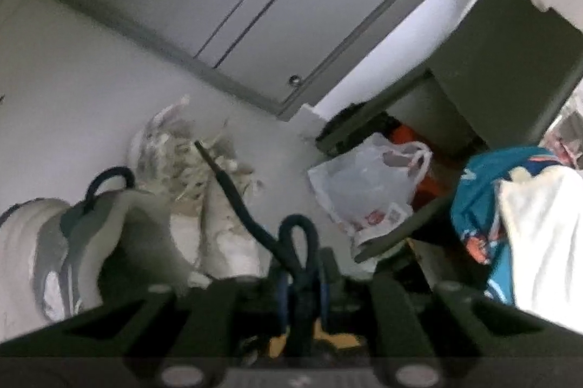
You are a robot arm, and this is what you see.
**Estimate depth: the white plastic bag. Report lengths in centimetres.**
~85.0 cm

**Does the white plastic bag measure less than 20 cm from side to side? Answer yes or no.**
no

